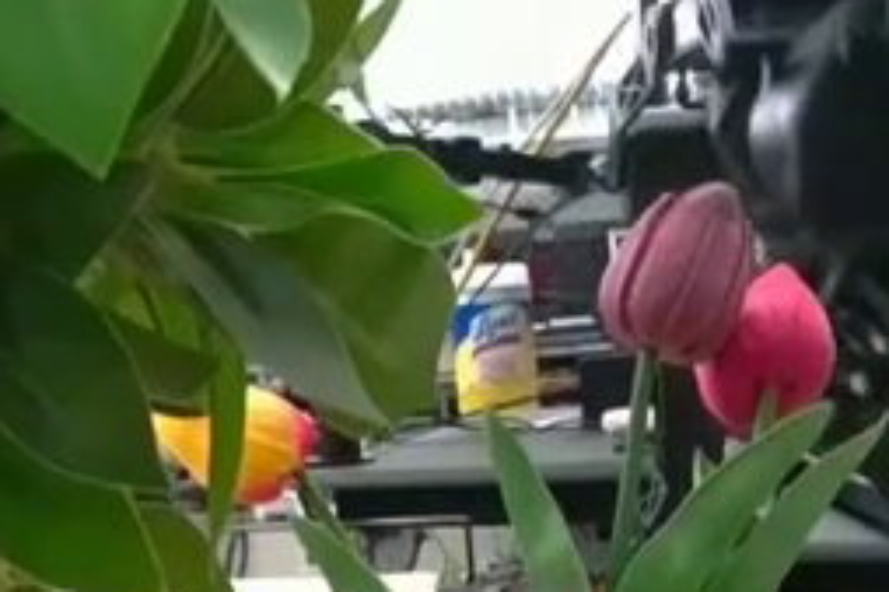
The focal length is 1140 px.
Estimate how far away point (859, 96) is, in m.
0.357
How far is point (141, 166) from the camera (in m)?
0.116
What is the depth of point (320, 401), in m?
0.112
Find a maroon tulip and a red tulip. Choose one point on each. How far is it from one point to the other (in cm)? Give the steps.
Maroon tulip: pixel (680, 271), depth ~ 29.2 cm
Red tulip: pixel (775, 362), depth ~ 30.6 cm
Gap across the image ~ 3.7 cm
Depth gap = 30.6 - 29.2 = 1.4 cm
Distance = sqrt(gap across the image**2 + depth gap**2) = sqrt(3.7**2 + 1.4**2) = 4.0 cm
